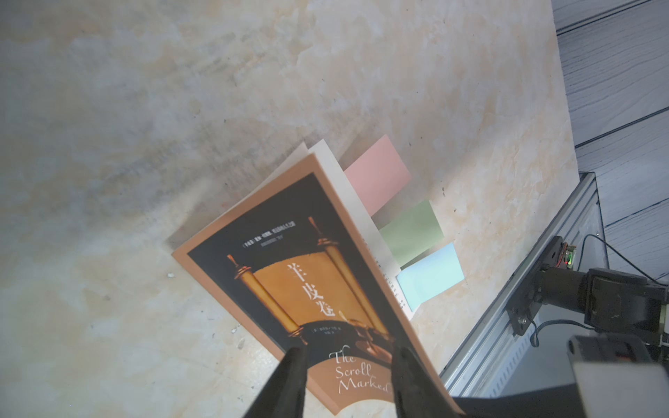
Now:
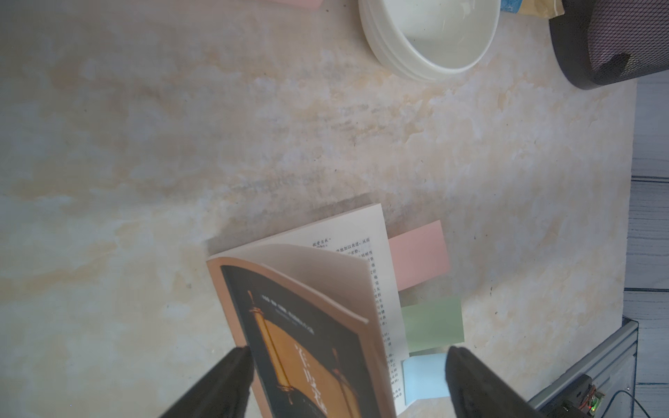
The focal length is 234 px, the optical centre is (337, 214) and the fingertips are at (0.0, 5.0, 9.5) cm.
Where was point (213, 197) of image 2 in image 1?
[88, 197]
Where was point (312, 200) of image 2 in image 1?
[211, 163]
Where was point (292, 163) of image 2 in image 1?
[168, 129]
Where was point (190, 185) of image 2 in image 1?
[52, 192]
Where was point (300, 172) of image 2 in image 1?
[182, 136]
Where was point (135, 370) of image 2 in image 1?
[87, 399]
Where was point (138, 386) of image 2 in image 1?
[100, 411]
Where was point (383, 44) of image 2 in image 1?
out of view
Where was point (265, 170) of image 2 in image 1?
[138, 146]
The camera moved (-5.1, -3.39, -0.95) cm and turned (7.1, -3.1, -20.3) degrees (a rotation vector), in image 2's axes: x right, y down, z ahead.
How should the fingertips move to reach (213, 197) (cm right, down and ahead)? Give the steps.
Match in image 1: (88, 197)
Lens distortion: small
Corrected for the turn = (88, 197) rotated by (-7.1, 3.1, 20.3) degrees = (133, 149)
Parallax in x = 133 - 213 = -80 px
Pixels from centre = 133 - 337 = -204 px
Depth = (focal length * move right - pixels from centre * move ahead) / parallax = (234 * (-5.1) - (-204) * (-0.95)) / (-80) = (-1193.4 - 193.8) / (-80) = -1387.2 / (-80) = 17.3 cm
Right of the camera = (x - centre x) * depth / focal length = (213 - 337) * 17.3 / 234 = -9.2 cm
Down from the camera = (y - centre y) * depth / focal length = (197 - 214) * 17.3 / 234 = -1.3 cm
Offset = (right, down, depth) - fingertips = (-9.2, -1.3, 17.3) - (0.0, 5.0, 9.5) = (-9.2, -6.3, 7.8) cm
Is that point where the fingertips would close? no
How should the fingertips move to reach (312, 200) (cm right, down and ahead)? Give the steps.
Match in image 1: (211, 163)
Lens distortion: small
Corrected for the turn = (211, 163) rotated by (-7.1, 3.1, 20.3) degrees = (249, 157)
Parallax in x = 249 - 312 = -63 px
Pixels from centre = 249 - 337 = -88 px
Depth = (focal length * move right - pixels from centre * move ahead) / parallax = (234 * (-5.1) - (-88) * (-0.95)) / (-63) = (-1193.4 - 83.6) / (-63) = -1277 / (-63) = 20.3 cm
Right of the camera = (x - centre x) * depth / focal length = (312 - 337) * 20.3 / 234 = -2.2 cm
Down from the camera = (y - centre y) * depth / focal length = (200 - 214) * 20.3 / 234 = -1.2 cm
Offset = (right, down, depth) - fingertips = (-2.2, -1.2, 20.3) - (0.0, 5.0, 9.5) = (-2.2, -6.2, 10.8) cm
Is that point where the fingertips would close? no
